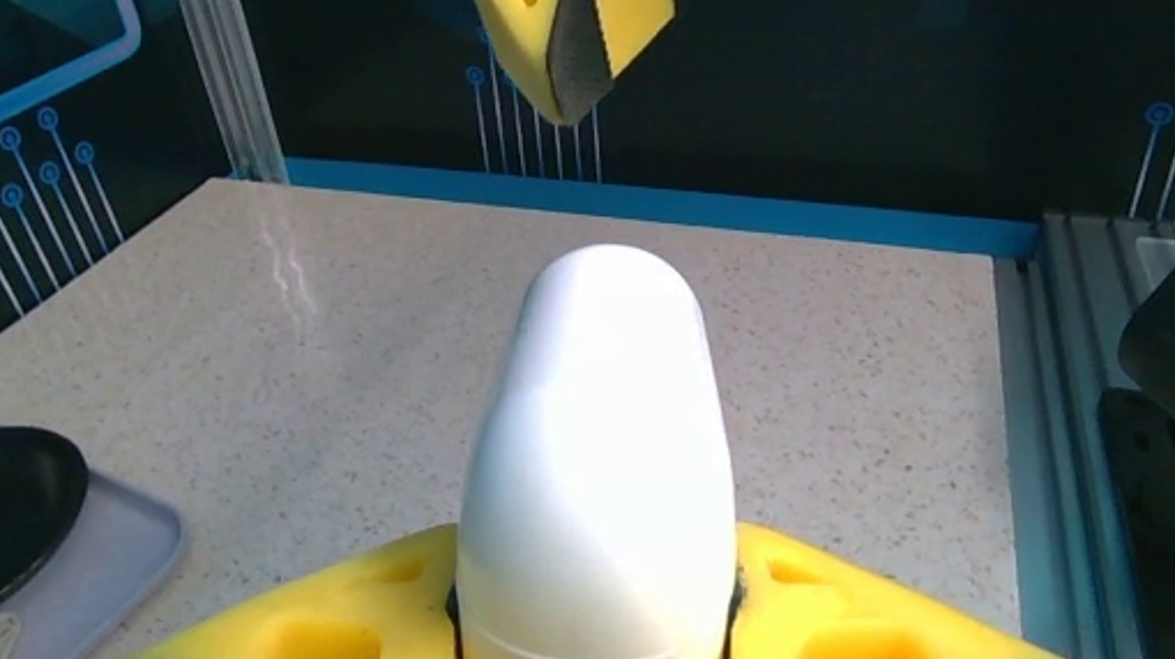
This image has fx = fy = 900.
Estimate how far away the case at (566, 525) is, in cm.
6.6
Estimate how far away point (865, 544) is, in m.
0.448
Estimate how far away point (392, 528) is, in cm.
48.3
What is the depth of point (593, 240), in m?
0.714
